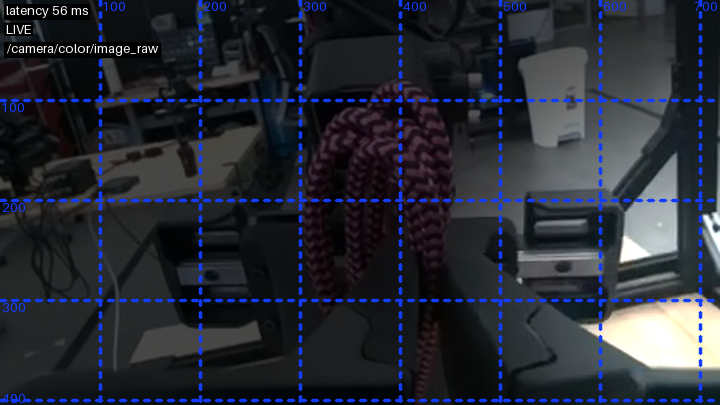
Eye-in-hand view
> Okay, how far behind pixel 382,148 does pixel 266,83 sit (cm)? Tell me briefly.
379 cm farther.
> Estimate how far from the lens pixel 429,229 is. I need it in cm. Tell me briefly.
That's 9 cm.
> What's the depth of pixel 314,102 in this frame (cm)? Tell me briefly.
19 cm from the camera.
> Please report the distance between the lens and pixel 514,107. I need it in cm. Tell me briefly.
Estimated at 389 cm.
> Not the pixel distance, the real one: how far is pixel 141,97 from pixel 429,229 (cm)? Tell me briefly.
It's about 423 cm.
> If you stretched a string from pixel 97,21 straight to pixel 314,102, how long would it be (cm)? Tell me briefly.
Around 475 cm, point to point.
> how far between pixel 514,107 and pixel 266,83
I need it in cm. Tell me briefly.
Looks like 178 cm.
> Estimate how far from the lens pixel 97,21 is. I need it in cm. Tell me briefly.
It's about 425 cm away.
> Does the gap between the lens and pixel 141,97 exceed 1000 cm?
no
